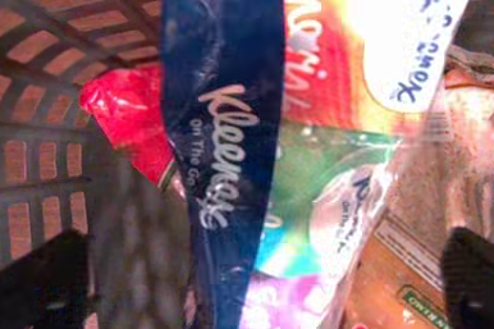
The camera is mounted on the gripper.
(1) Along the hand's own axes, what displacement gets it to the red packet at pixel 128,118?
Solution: left by 8.0 cm / down by 3.0 cm / forward by 12.2 cm
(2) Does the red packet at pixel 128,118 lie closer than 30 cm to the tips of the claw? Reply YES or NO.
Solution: YES
